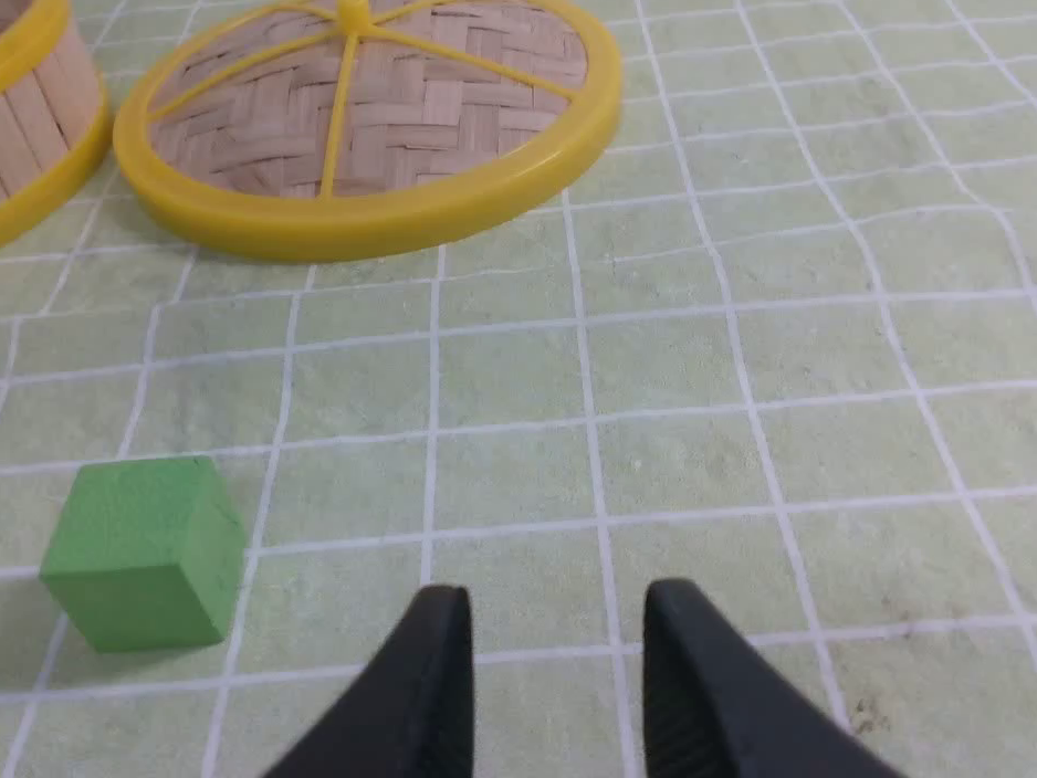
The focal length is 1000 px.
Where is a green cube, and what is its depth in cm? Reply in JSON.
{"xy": [145, 552], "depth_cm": 23.5}
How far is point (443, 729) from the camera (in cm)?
9.0
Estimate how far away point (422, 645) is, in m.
0.10
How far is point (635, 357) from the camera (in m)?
0.32
